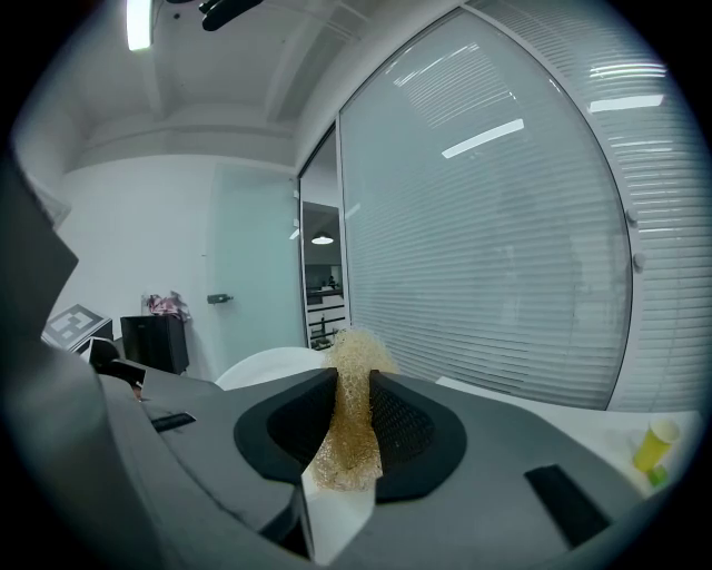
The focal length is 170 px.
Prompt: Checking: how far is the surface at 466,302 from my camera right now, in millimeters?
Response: 444 mm

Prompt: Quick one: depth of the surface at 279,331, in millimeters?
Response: 1548 mm

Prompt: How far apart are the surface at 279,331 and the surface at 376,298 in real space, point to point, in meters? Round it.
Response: 1.23 m

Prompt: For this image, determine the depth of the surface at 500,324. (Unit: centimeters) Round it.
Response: 36 cm

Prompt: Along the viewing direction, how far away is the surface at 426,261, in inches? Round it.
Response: 22 in

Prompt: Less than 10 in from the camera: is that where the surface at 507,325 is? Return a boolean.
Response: False

